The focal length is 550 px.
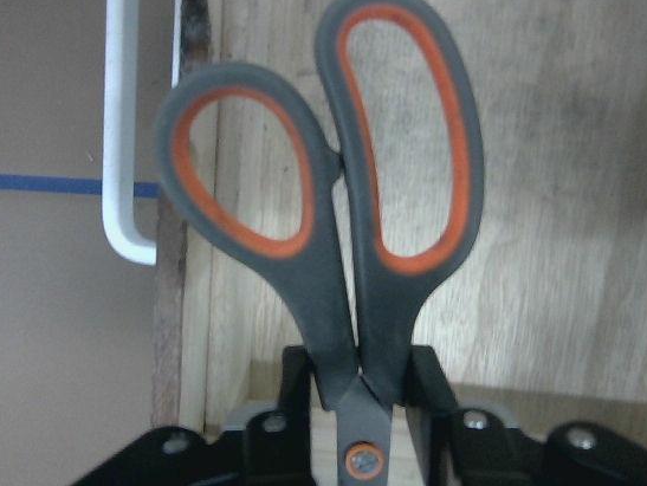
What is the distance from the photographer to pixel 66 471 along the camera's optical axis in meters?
0.366

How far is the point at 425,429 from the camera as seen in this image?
125 millimetres

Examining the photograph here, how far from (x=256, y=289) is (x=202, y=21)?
112 millimetres

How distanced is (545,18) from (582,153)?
6.1 cm

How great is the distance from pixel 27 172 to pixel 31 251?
52 millimetres

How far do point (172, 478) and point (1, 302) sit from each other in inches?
12.58

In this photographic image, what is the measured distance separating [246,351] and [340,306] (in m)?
0.114

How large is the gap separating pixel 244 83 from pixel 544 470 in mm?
109

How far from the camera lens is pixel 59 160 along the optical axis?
0.352m

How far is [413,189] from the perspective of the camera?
0.246 m

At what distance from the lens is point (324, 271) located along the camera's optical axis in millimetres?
137

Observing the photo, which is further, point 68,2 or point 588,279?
point 68,2

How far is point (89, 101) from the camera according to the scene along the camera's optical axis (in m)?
0.350

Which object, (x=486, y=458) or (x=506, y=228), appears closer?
(x=486, y=458)

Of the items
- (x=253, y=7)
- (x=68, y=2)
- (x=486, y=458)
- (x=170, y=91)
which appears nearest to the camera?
(x=486, y=458)

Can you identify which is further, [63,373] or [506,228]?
[63,373]

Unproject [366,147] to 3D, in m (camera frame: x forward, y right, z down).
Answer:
(0.136, 0.011, -0.024)

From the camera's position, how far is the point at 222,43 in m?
0.200

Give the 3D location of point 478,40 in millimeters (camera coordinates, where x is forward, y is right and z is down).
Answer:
(240, 68, -89)

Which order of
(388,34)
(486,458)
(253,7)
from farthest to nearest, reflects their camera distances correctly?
1. (388,34)
2. (253,7)
3. (486,458)

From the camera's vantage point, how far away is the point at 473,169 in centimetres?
16.0

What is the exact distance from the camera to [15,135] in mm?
350

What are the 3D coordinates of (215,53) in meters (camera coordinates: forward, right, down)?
(0.195, -0.039, -0.068)
